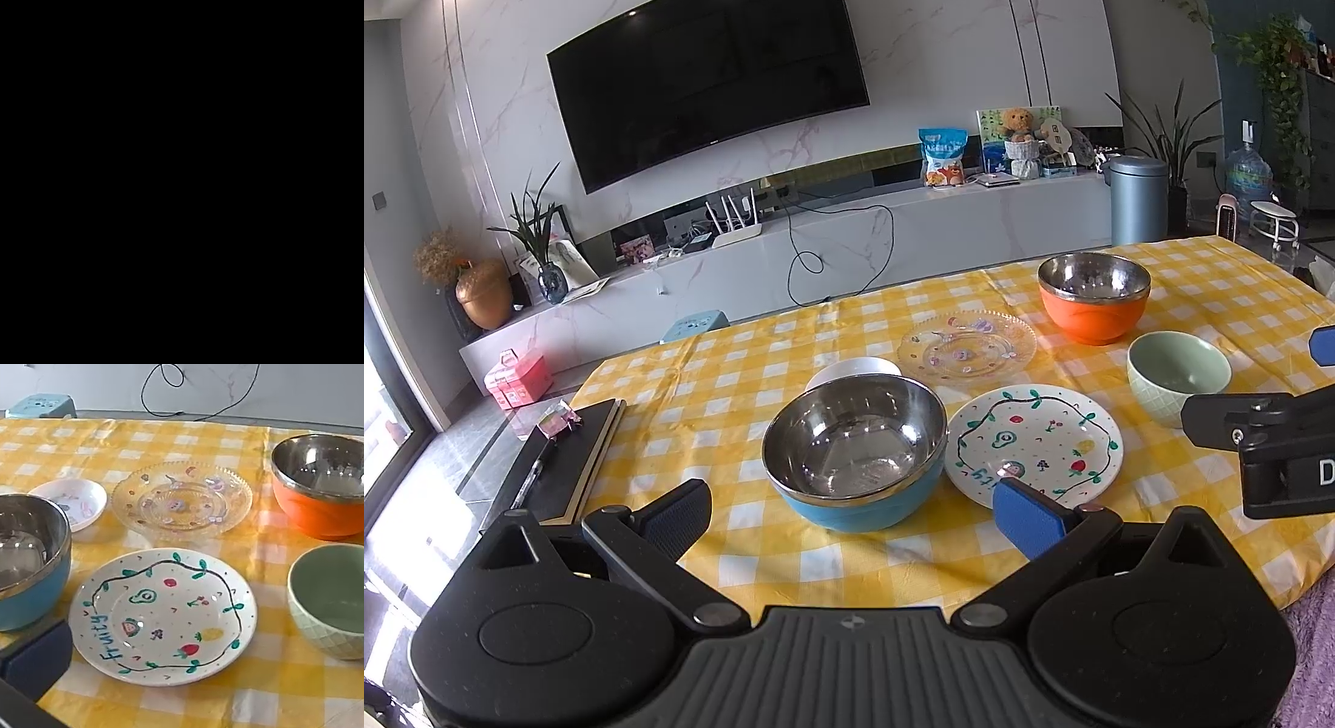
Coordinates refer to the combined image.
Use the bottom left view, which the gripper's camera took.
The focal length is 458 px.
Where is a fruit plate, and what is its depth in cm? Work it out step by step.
Position in the image: (163, 615)
Edge pixels: (69, 617), (257, 617)
Size in the image = 257 - 69 = 188 px
Physical size ≈ 14.5 cm
Depth = focal length * physical size / size in the image = 458 * 14.5 / 188 = 35.3 cm
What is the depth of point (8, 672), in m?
0.090
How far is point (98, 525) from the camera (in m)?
0.454
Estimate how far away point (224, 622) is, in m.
0.346
